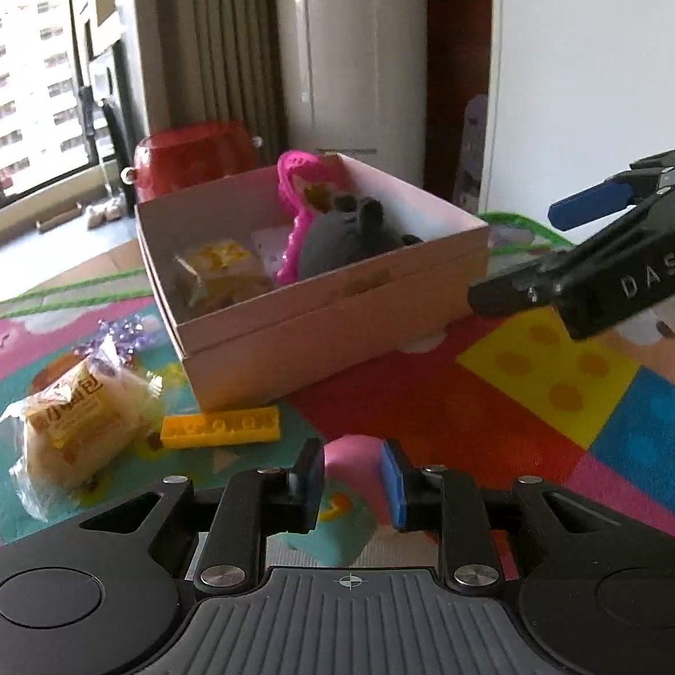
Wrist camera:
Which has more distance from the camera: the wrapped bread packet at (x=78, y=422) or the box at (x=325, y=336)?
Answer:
the box
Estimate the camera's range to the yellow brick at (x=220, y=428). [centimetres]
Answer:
20.8 centimetres
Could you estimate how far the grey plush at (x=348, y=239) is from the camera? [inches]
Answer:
9.4 inches
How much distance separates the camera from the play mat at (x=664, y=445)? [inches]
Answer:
7.7 inches
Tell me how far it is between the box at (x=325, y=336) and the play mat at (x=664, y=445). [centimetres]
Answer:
20.5 centimetres
